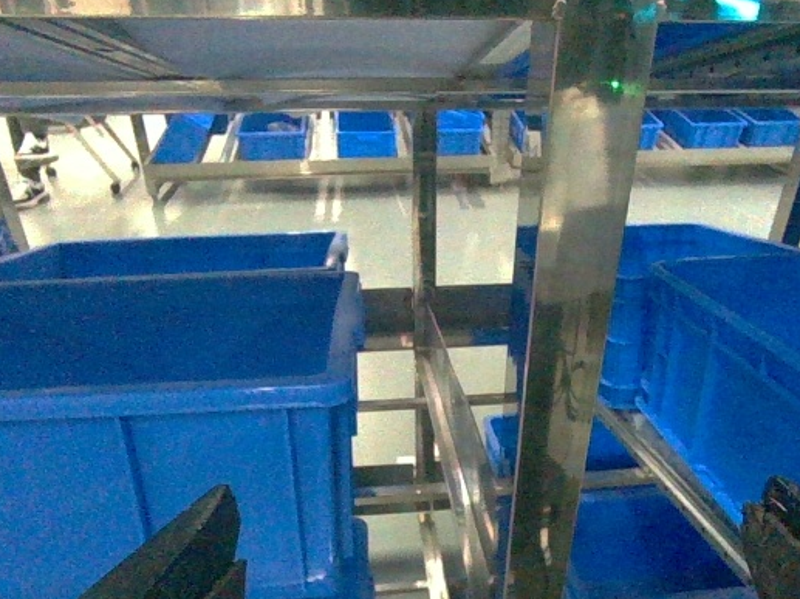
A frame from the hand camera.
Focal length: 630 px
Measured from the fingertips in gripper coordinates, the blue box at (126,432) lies 0.199 m to the left, 0.163 m down and 0.225 m forward.
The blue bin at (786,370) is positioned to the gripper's right.
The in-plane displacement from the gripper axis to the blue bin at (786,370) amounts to 0.232 m to the right and 0.163 m down.
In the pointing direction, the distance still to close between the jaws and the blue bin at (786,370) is 0.291 m.
